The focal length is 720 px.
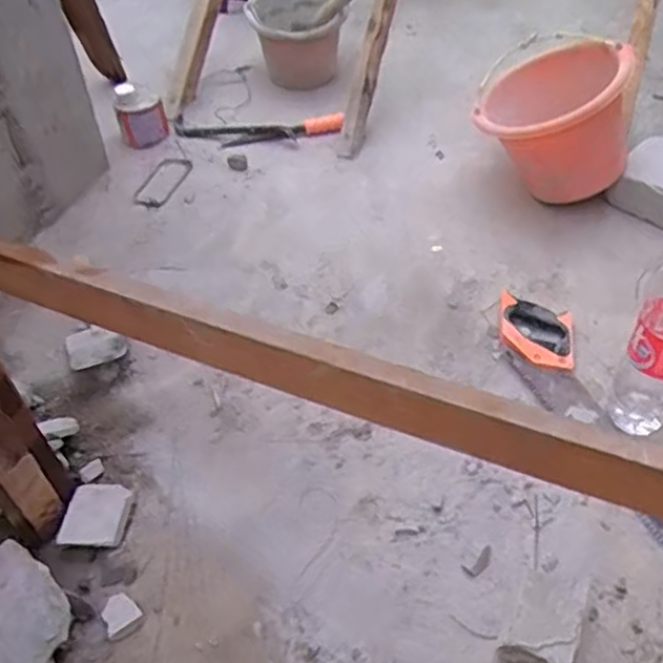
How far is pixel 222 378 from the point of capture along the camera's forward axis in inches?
43.11

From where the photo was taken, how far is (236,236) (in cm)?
128.8

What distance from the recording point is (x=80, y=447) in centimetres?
102.3

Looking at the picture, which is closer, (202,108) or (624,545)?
(624,545)

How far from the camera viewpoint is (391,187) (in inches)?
54.82

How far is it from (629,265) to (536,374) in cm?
30.6

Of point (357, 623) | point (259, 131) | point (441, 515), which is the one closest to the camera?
point (357, 623)

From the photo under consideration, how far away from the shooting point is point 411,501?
95.2 cm

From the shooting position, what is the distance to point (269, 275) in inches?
48.47

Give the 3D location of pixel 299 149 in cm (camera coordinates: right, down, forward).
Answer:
(-6.4, -37.2, 148.6)

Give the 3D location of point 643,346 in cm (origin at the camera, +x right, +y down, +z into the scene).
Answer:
(39.5, 1.9, 89.7)

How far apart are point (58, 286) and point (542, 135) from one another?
0.842m

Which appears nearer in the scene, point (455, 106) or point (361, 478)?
point (361, 478)

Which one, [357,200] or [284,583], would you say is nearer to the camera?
[284,583]

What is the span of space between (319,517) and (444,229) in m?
0.584

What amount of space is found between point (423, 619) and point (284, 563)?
18.2 cm

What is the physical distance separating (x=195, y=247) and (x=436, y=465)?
0.594 metres

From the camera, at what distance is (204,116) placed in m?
1.525

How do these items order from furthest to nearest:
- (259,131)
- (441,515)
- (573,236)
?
1. (259,131)
2. (573,236)
3. (441,515)

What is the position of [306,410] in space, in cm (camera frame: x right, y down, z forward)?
(-3.6, 11.4, 105.6)

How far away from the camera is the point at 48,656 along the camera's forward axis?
2.678 feet

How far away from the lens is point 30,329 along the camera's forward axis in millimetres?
1229

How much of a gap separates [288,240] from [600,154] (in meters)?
0.560
